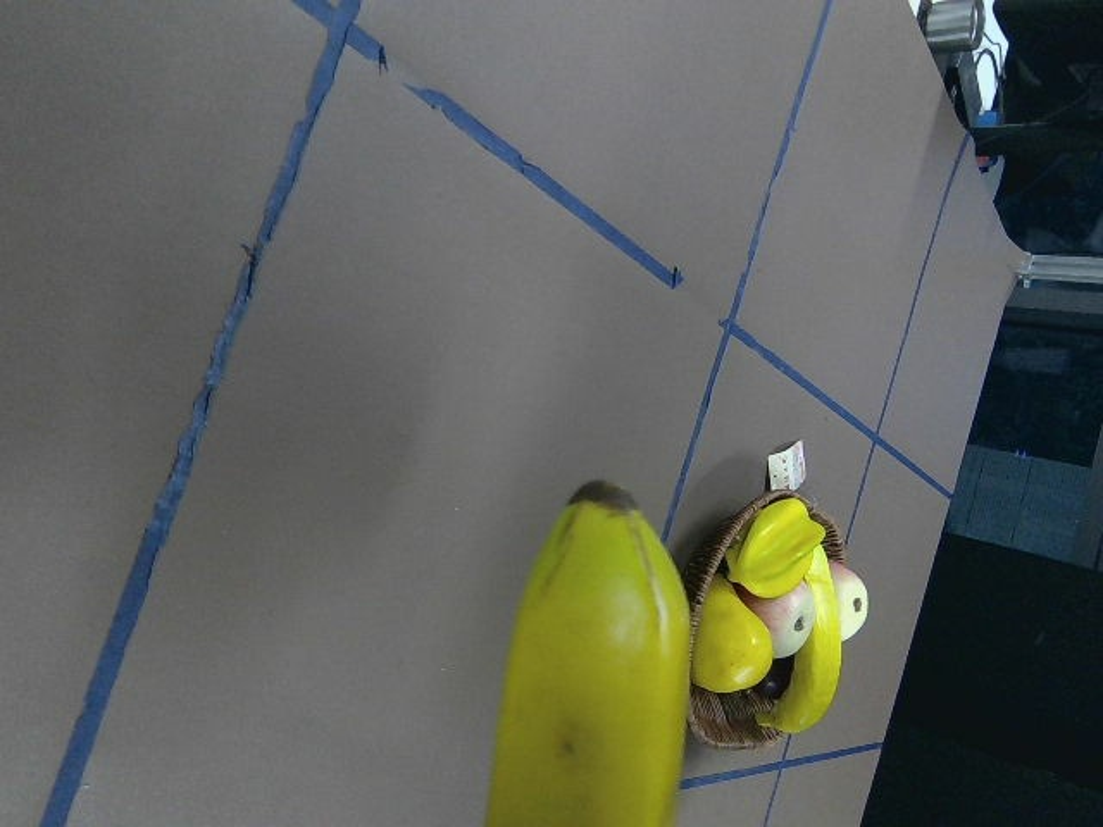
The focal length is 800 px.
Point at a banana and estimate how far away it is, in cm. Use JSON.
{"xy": [595, 698], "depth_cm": 12.9}
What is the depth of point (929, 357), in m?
1.051
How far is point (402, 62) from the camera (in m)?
0.380
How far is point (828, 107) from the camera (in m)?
0.710
